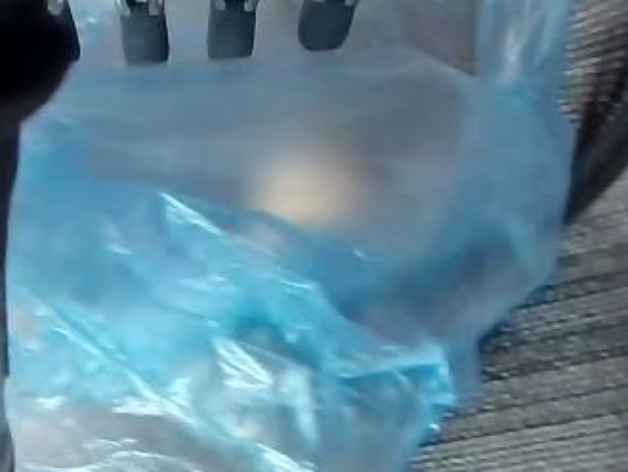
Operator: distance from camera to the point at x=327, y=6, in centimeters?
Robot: 15.4
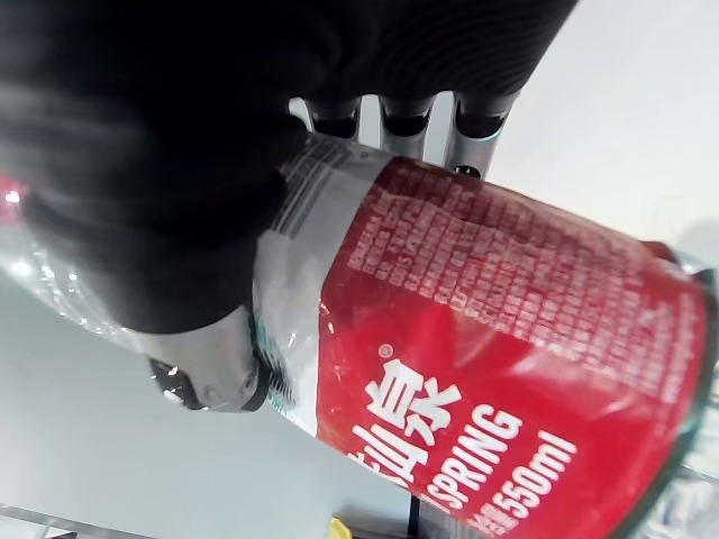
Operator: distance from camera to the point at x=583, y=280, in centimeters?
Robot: 6.8
